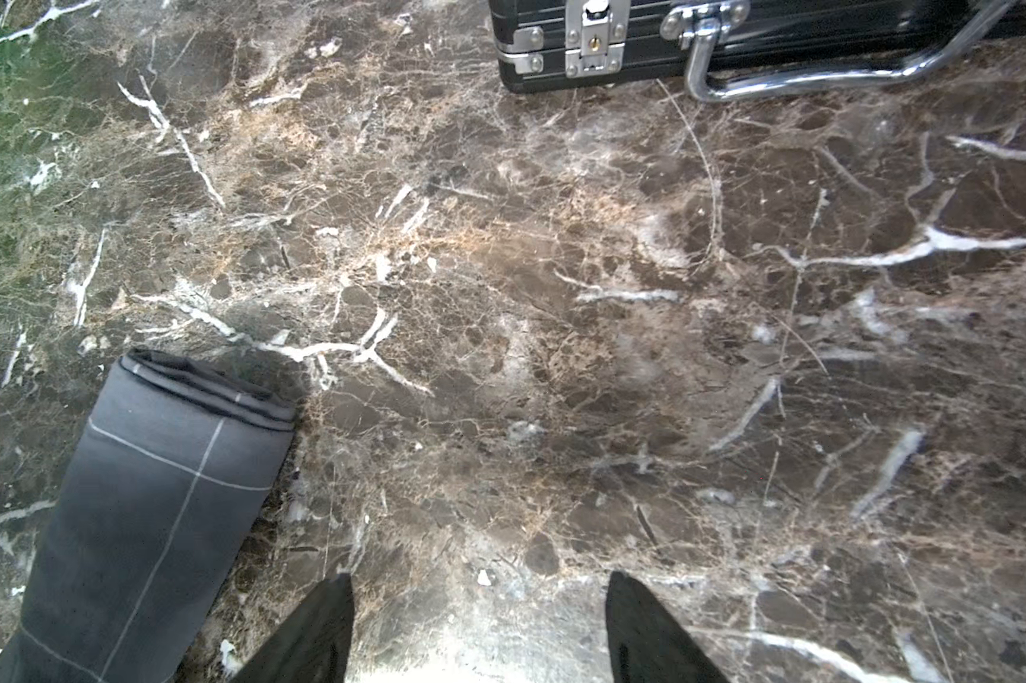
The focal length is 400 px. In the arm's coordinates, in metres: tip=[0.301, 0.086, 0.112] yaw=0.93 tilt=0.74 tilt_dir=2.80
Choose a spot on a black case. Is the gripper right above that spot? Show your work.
Black case: pixel (834, 25)
Where the gripper would land: (530, 529)
Error right in the image ≈ 0.145 m
Error up in the image ≈ 0.208 m
Image right, in the arm's axes = (cos(yaw), sin(yaw)) = (cos(0.93), sin(0.93)) = (0.598, 0.802)
Image up, in the arm's axes = (-sin(yaw), cos(yaw)) = (-0.802, 0.598)
Move = error right × image right + error up × image up = 0.145 × (0.598, 0.802) + 0.208 × (-0.802, 0.598) = (-0.080, 0.241) m
Target = tip + move = (0.301, 0.086) + (-0.080, 0.241) = (0.221, 0.327) m
Length of the move = √((-0.080)² + 0.241²) = 0.254 m
Lined up (within 0.02 m)? 0.254 ≥ 0.02, so no
